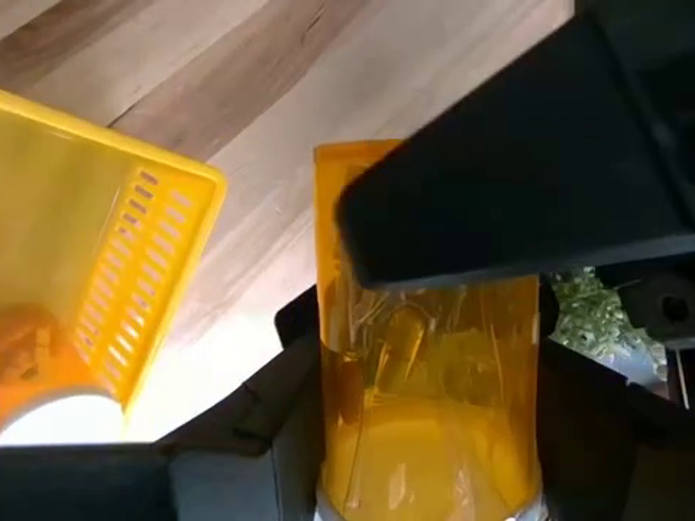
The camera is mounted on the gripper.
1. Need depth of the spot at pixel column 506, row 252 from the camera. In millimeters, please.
About 46 mm
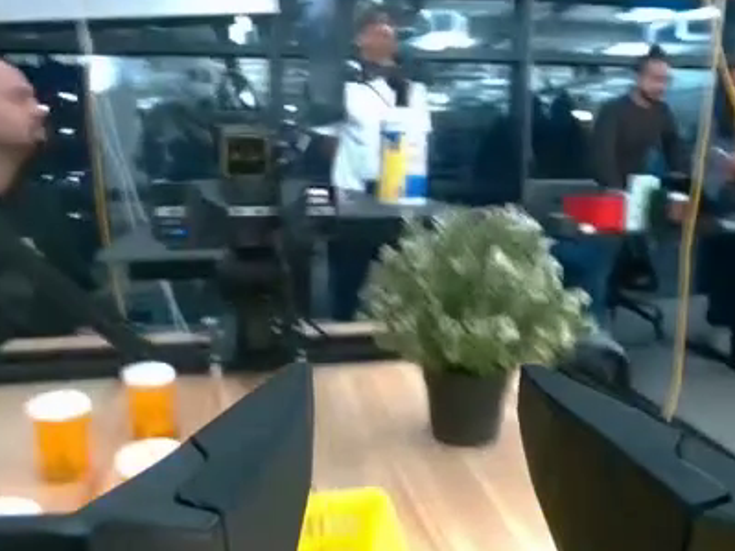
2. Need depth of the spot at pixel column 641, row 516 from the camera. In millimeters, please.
About 67 mm
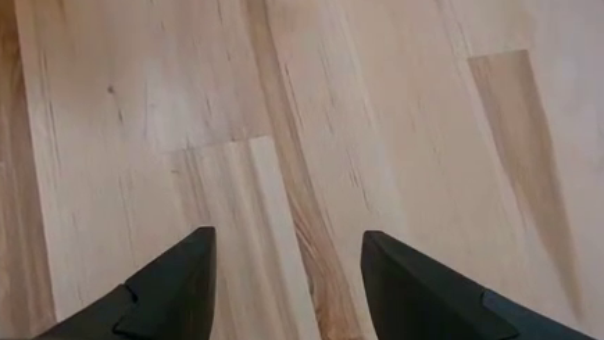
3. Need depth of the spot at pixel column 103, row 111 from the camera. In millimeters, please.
About 163 mm
